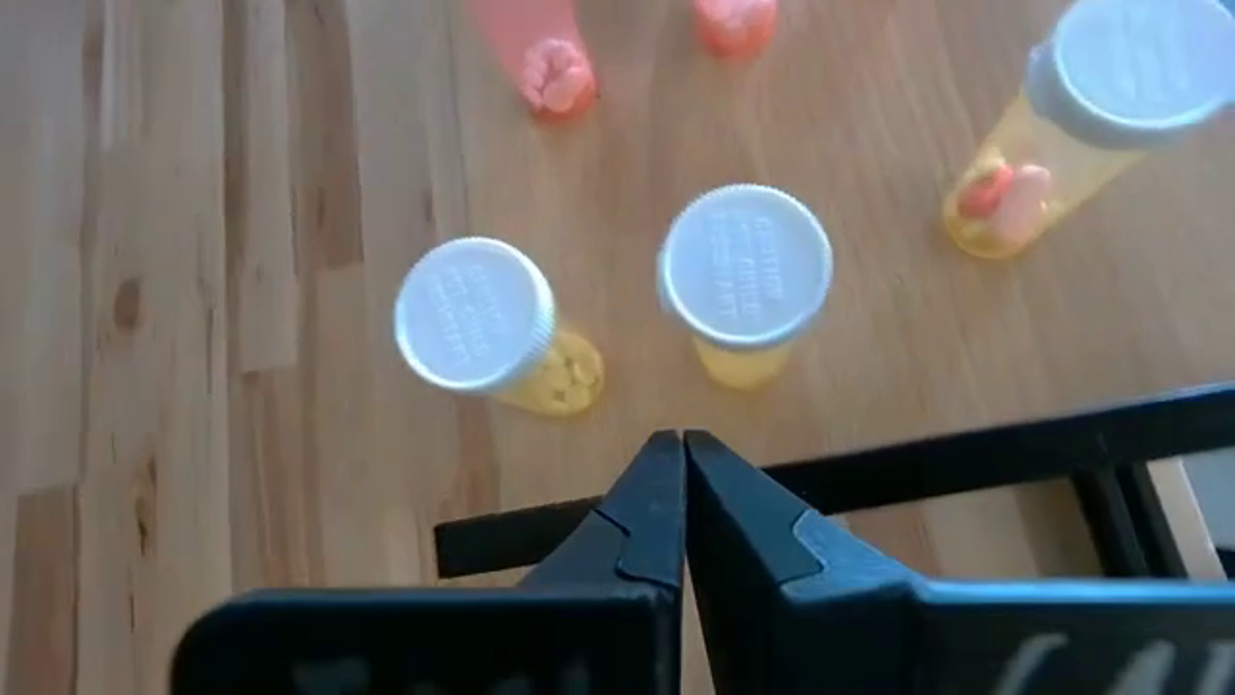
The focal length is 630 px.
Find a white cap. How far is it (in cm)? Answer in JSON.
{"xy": [473, 305], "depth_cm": 10.4}
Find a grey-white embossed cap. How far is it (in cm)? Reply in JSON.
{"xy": [1129, 80], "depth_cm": 9.4}
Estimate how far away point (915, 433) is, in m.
0.147
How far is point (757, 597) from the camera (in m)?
0.064
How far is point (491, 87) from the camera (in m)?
0.186
